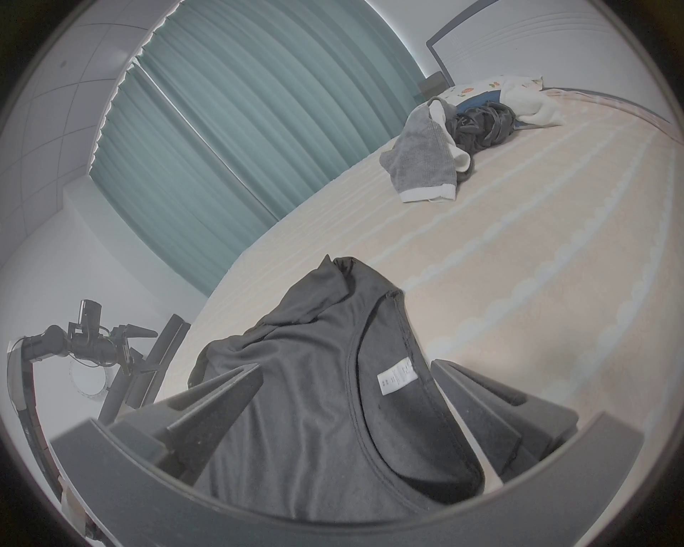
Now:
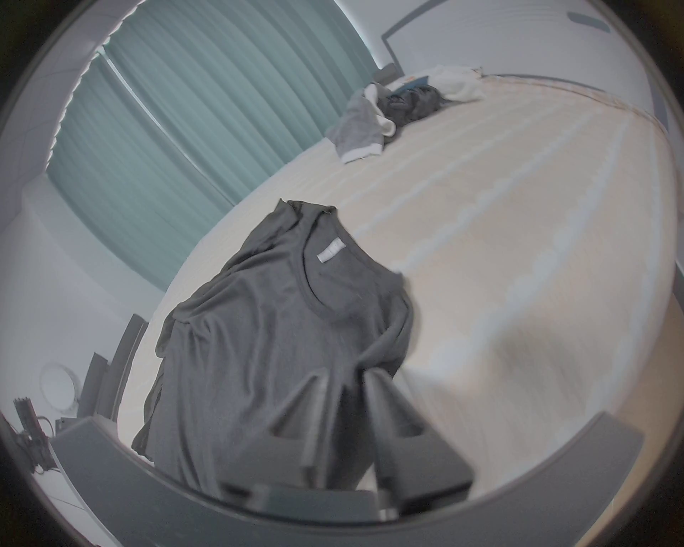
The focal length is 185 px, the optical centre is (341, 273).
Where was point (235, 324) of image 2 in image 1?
[272, 418]
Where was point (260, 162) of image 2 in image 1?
[303, 176]
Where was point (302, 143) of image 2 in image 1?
[347, 157]
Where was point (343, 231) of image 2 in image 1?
[414, 343]
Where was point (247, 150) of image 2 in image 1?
[291, 164]
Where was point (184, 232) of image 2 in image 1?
[227, 240]
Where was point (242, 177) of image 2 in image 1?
[285, 190]
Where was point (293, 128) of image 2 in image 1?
[337, 141]
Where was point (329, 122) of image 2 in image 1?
[376, 137]
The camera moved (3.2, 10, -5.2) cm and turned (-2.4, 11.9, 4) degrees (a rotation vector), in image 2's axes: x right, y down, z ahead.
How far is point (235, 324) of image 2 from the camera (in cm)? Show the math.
Match in image 1: (272, 418)
Lens distortion: too large to triangulate
Depth by eye ≈ 21.0 cm
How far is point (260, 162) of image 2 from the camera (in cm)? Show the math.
Match in image 1: (303, 176)
Lens distortion: too large to triangulate
Depth by eye ≈ 132.9 cm
